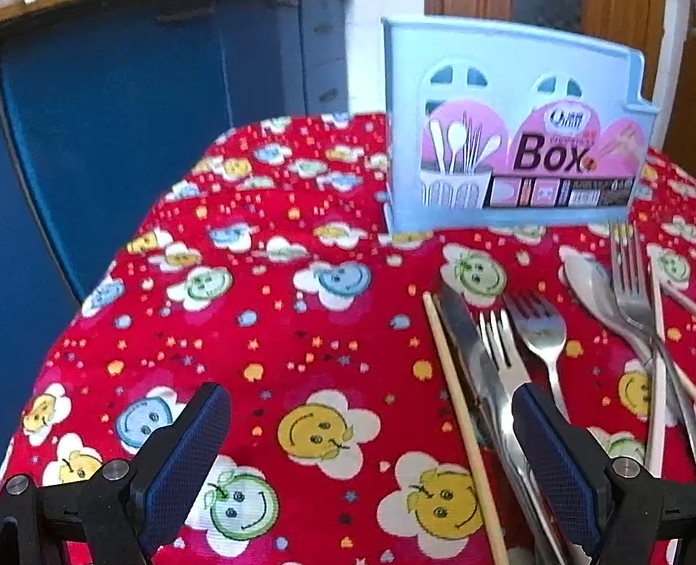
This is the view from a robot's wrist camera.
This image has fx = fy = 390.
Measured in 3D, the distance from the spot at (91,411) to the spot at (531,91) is eleven inches.
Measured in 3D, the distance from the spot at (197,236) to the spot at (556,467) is ten inches.
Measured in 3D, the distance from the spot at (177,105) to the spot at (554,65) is twenty-four inches.
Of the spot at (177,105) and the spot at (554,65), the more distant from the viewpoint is the spot at (177,105).
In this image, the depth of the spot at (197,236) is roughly eleven inches.
